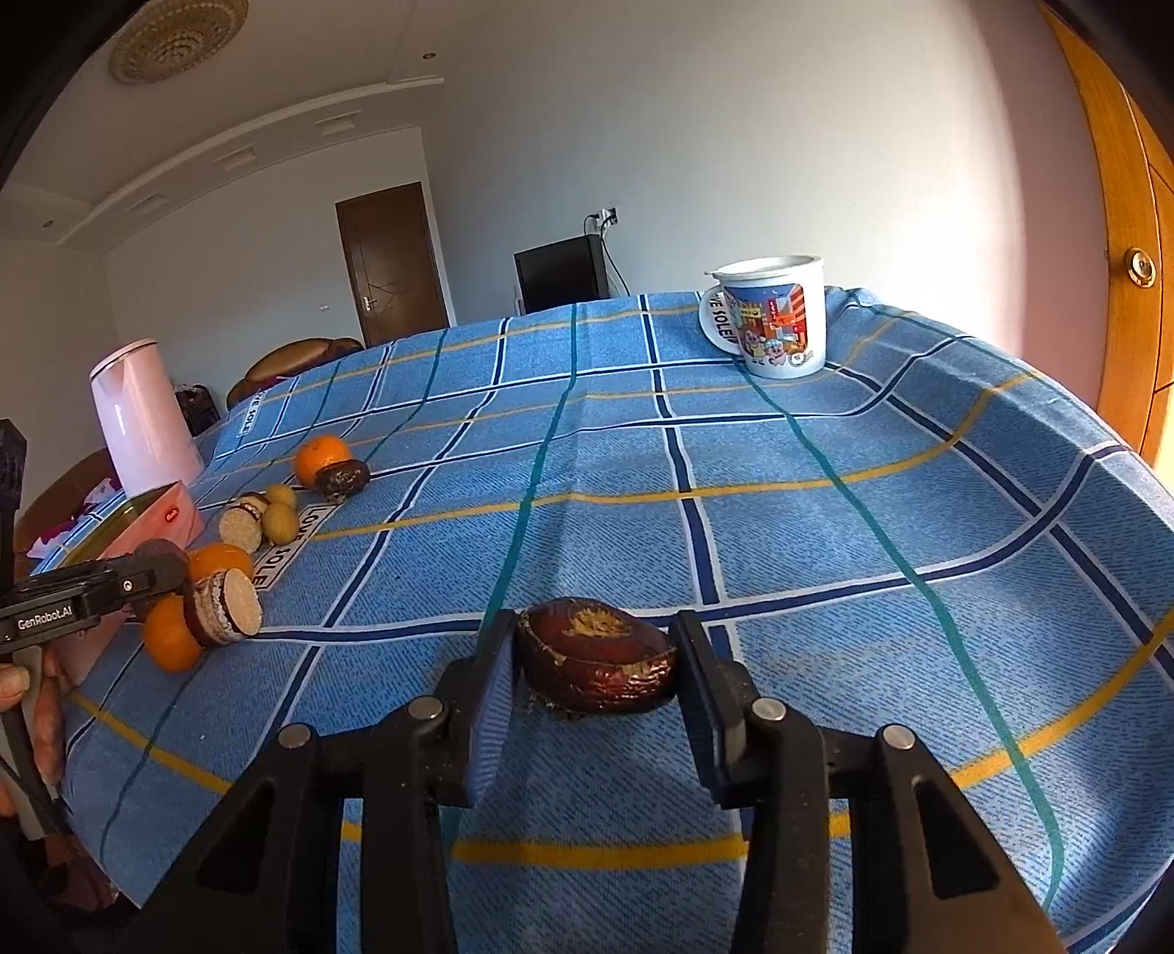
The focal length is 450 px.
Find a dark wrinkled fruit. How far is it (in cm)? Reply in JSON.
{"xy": [588, 657], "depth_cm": 9.6}
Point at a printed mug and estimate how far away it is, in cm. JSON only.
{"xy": [764, 312], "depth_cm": 31.4}
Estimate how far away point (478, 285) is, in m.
3.214
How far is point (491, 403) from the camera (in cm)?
38.3
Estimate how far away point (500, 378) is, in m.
0.431
